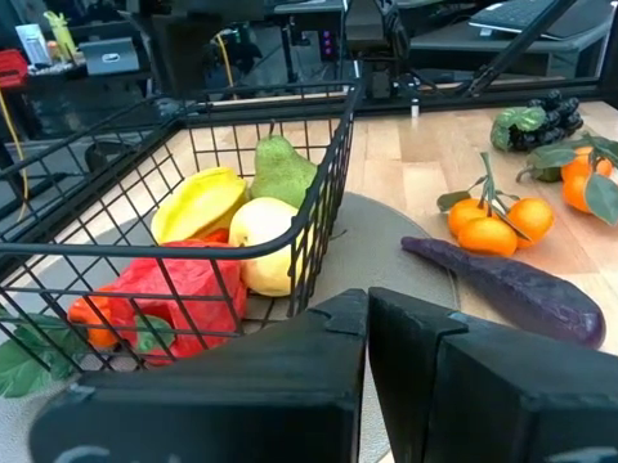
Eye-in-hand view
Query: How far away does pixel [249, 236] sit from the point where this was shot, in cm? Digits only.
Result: 31.2
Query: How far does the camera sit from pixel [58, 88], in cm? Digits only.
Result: 216.9
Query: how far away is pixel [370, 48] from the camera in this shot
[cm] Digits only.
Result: 62.9
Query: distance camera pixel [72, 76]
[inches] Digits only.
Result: 85.0
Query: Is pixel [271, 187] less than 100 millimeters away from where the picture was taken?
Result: No
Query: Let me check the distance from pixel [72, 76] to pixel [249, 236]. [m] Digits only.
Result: 2.316
